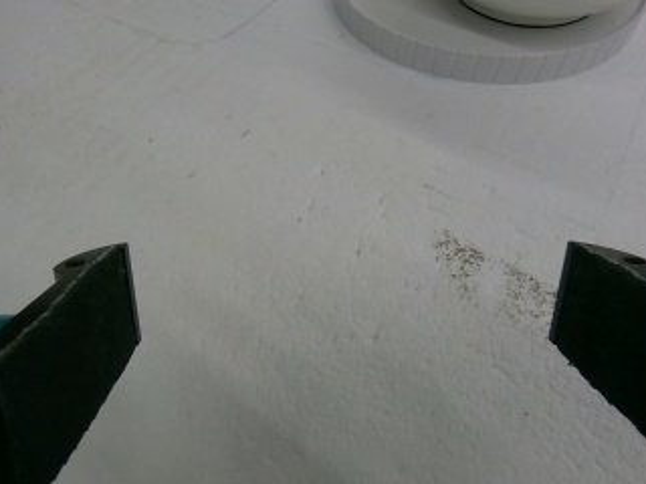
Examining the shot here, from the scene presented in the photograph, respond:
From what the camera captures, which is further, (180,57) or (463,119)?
(180,57)

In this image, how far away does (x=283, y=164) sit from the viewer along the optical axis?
19.0cm

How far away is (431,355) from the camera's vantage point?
0.145 m

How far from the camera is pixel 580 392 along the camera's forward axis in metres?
0.138

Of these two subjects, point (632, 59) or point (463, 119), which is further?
point (632, 59)

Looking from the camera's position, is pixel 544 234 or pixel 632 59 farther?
pixel 632 59

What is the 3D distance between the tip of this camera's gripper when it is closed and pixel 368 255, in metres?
0.054

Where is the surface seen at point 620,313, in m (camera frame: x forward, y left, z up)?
(0.082, -0.054, -0.013)

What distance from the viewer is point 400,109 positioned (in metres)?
0.208

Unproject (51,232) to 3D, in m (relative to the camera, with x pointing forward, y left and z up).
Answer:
(0.171, 0.110, 0.004)

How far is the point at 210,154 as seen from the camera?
0.635 feet

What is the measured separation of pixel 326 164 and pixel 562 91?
121mm

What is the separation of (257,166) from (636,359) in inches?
5.83

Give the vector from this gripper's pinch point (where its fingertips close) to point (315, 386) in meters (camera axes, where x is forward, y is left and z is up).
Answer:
(0.026, 0.004, -0.039)

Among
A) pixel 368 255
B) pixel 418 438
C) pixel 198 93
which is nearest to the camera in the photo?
pixel 418 438

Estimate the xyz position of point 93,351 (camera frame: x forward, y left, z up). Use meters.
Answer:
(0.075, 0.040, -0.019)

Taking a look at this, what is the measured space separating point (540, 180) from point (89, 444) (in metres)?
0.190

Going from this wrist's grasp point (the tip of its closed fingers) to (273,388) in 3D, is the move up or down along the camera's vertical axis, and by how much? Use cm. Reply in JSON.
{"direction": "down", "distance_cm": 4.0}

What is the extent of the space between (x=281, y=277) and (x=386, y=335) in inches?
1.67

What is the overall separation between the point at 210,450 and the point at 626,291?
0.113 metres

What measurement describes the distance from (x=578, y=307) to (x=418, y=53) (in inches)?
6.53

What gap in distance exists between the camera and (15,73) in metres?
0.229

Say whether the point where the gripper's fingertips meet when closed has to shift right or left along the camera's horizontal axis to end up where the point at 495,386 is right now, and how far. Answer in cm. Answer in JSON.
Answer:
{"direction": "right", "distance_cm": 5.2}

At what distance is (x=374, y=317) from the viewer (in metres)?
0.152

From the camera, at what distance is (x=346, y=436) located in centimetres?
13.1

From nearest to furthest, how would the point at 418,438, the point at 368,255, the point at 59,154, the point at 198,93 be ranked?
the point at 418,438 < the point at 368,255 < the point at 59,154 < the point at 198,93

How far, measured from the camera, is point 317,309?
15.3cm
